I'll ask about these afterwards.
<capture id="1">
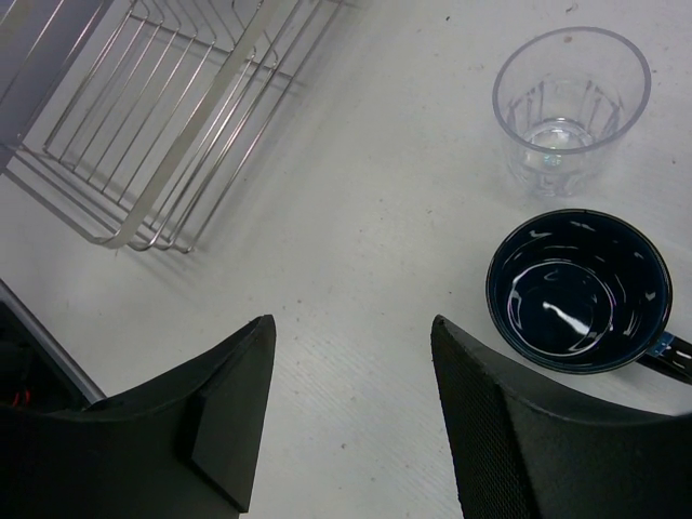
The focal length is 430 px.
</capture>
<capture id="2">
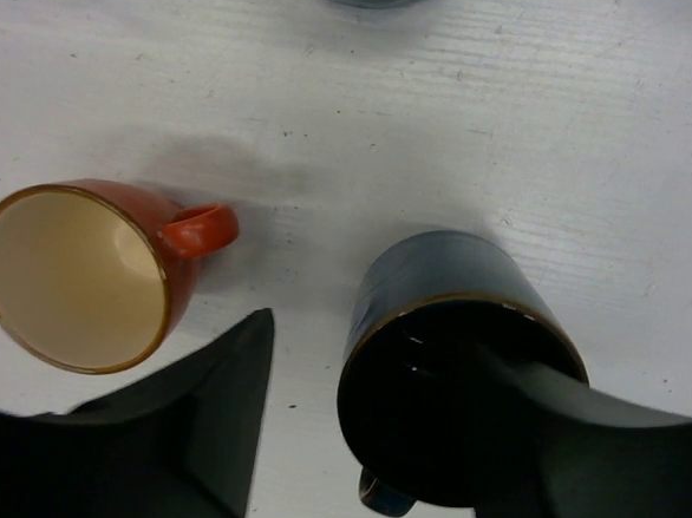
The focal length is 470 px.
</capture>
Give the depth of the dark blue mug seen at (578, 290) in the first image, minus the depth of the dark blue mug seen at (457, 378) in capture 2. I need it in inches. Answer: 6.5
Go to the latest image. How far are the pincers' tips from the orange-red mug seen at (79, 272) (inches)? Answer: 4.2
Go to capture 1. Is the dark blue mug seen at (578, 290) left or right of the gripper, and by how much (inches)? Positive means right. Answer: 6.1
